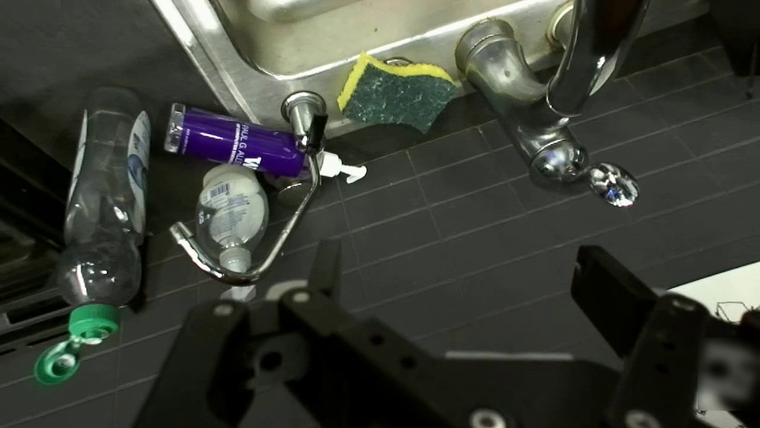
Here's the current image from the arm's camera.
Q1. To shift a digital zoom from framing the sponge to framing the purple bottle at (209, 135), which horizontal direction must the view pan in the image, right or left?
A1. left

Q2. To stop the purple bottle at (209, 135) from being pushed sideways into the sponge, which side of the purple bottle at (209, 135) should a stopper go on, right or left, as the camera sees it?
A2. right

